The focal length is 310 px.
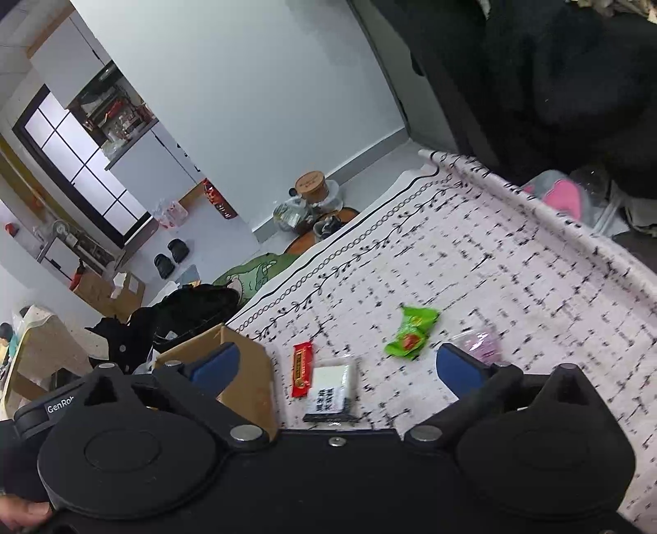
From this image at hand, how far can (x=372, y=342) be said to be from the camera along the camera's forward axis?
34.4 centimetres

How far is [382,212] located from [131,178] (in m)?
2.382

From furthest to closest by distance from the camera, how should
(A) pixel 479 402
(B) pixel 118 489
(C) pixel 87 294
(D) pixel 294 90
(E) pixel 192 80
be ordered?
(C) pixel 87 294 > (D) pixel 294 90 > (E) pixel 192 80 > (A) pixel 479 402 > (B) pixel 118 489

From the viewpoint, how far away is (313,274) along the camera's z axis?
0.448m

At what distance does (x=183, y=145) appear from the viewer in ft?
3.524

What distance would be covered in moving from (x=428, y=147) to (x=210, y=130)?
0.980 meters

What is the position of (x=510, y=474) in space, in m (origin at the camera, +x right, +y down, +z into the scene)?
(0.031, 0.036, 0.039)

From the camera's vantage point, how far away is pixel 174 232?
211.7 cm

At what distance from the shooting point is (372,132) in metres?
1.357

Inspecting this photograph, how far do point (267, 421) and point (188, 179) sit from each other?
2.377 metres

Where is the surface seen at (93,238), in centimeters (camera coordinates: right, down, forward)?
(-250.8, -32.4, 240.8)

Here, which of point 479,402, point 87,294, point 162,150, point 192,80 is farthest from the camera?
point 162,150

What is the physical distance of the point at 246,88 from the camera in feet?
3.388

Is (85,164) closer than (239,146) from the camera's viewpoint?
No

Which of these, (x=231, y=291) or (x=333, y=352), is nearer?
(x=333, y=352)

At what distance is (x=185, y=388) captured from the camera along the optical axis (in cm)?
7.1

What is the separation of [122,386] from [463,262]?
34.9 cm

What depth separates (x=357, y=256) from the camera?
425mm

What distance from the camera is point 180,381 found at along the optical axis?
0.245ft

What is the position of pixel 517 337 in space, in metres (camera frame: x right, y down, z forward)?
(0.175, 0.065, 0.258)

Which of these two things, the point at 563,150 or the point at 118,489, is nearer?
the point at 118,489

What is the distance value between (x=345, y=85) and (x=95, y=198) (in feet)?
8.814

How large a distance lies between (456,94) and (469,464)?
0.360 m
